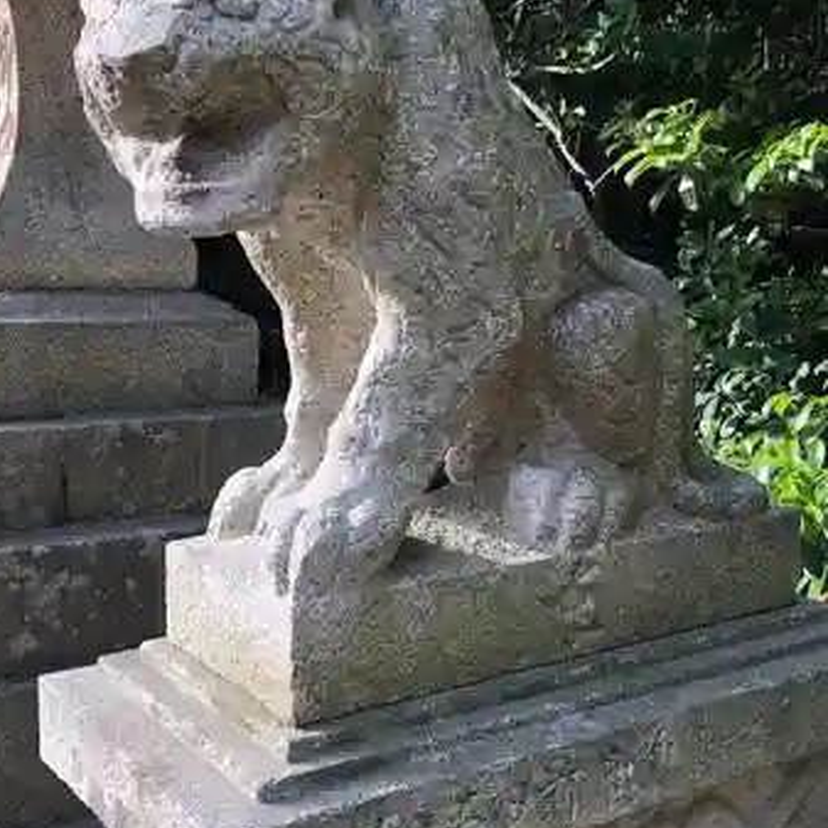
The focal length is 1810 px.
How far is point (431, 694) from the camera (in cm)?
182.3
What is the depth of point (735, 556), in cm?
205.9
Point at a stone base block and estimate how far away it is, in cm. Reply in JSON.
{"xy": [463, 610], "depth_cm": 183.8}
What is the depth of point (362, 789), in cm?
170.6
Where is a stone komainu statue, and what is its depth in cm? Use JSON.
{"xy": [391, 249], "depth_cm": 182.9}
